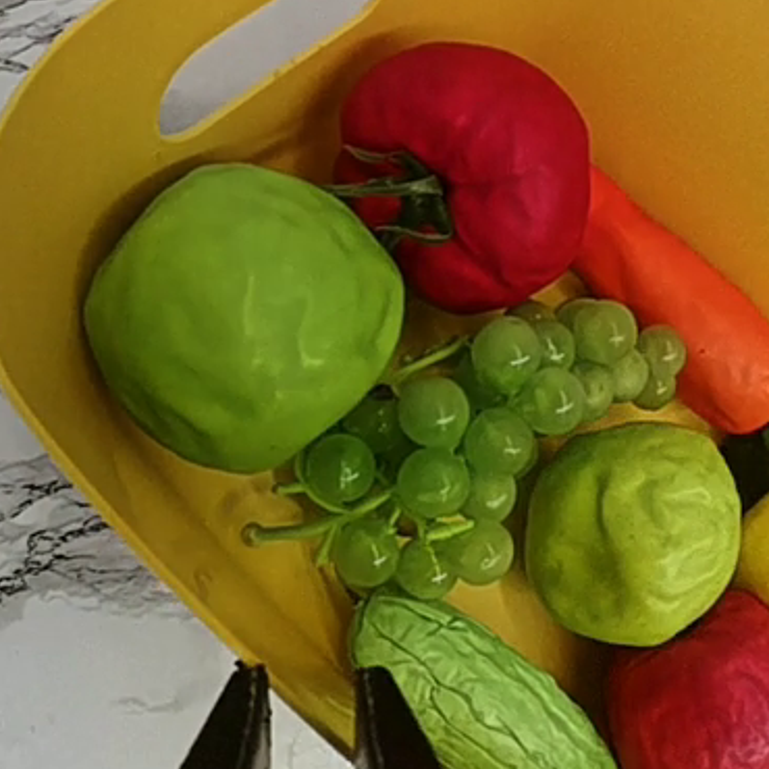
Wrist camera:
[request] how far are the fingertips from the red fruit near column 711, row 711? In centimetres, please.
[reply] 14.6 centimetres
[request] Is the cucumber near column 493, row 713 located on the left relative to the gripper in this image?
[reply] no
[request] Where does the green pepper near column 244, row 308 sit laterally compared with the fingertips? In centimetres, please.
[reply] left by 1.4 centimetres
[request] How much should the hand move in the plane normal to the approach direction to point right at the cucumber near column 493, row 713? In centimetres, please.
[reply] right by 4.9 centimetres, down by 7.5 centimetres
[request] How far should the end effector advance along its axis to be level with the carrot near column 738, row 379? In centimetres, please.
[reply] 11.5 centimetres
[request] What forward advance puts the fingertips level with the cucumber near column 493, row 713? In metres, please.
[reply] 0.045 metres
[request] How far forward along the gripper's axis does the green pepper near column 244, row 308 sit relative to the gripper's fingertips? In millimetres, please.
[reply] 69 millimetres
